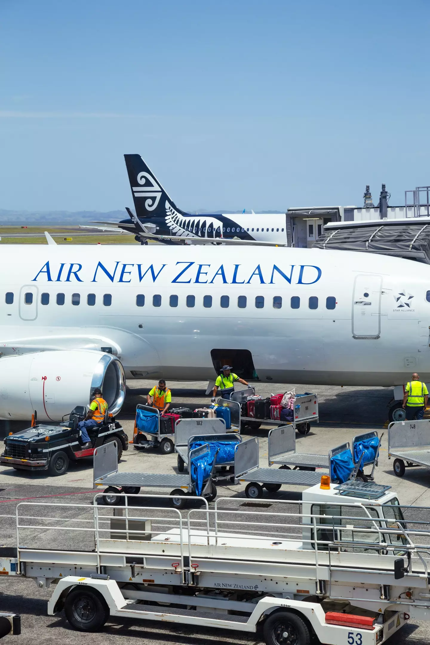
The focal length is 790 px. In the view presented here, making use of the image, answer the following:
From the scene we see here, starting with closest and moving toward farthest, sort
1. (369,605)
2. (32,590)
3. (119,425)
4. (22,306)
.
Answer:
(369,605) < (32,590) < (119,425) < (22,306)

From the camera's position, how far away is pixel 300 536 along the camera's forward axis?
12.1 metres

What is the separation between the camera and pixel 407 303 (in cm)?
2278

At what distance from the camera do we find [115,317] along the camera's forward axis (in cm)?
2492

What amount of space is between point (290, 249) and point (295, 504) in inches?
398

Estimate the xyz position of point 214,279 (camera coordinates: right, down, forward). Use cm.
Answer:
(-2, -133, 2447)

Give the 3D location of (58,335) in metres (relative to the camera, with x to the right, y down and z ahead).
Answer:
(-4.99, 0.40, 25.31)

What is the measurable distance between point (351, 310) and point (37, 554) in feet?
44.2

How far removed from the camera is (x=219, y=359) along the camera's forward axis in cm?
2453

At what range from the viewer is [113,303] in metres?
25.0

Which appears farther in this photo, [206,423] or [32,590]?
[206,423]

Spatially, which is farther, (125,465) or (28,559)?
(125,465)

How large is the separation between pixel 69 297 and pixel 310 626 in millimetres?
16601

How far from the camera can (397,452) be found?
19281 millimetres

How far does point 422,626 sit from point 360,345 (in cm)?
1210

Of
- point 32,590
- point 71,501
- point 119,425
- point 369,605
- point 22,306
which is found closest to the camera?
point 369,605

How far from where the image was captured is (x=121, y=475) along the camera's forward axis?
17938 mm

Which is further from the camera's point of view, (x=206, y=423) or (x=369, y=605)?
(x=206, y=423)

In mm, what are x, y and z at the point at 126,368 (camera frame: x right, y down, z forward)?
(-2834, 1472, 25312)

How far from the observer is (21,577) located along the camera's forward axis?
12.0m

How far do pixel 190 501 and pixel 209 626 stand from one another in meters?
6.34

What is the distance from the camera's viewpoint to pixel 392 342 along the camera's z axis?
74.8 feet

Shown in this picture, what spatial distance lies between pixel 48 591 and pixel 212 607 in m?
3.24
